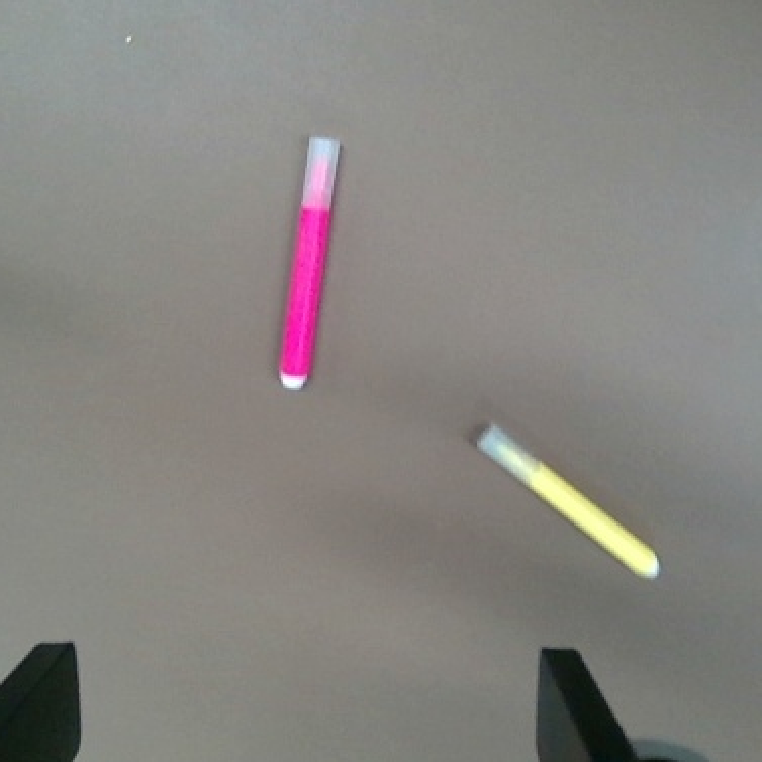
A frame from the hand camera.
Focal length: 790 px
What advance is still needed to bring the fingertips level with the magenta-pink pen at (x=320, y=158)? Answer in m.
0.260m
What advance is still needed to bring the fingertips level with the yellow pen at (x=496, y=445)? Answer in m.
0.282m
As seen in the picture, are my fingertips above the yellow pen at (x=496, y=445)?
no
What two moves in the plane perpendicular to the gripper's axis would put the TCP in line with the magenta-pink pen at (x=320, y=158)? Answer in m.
0.012m to the left, 0.147m up
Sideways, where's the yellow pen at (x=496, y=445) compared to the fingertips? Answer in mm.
86mm to the right
